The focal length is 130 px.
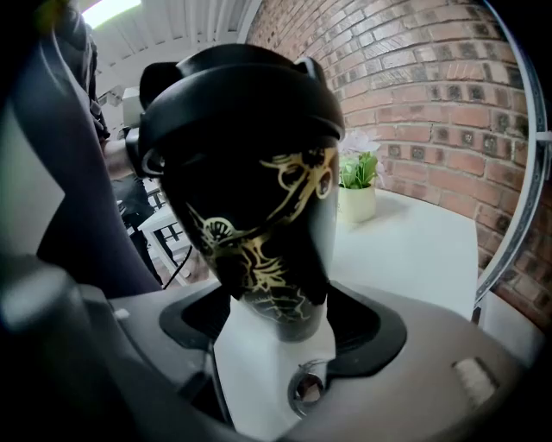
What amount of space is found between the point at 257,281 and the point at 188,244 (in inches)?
85.92

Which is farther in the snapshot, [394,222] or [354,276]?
[394,222]

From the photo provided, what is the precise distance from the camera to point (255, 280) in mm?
61

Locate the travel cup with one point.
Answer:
[276,216]

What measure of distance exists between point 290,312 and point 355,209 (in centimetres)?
26.3

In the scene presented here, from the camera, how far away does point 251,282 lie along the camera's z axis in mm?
62

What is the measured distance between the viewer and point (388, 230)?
229 mm

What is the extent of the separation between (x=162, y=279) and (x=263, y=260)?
1986 mm

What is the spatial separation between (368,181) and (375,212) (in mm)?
94

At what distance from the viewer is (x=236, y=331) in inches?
5.13

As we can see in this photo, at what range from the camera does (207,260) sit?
0.06 m

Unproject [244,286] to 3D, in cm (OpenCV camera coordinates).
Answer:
(-1.8, 3.7, 6.5)

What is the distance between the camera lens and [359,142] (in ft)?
0.69

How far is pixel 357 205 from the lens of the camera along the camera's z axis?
259 millimetres

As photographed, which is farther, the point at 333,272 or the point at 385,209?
the point at 385,209

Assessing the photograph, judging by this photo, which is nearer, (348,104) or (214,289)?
(214,289)

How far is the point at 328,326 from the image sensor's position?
118mm

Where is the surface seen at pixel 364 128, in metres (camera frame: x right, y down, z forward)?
(0.328, -0.343, 0.382)
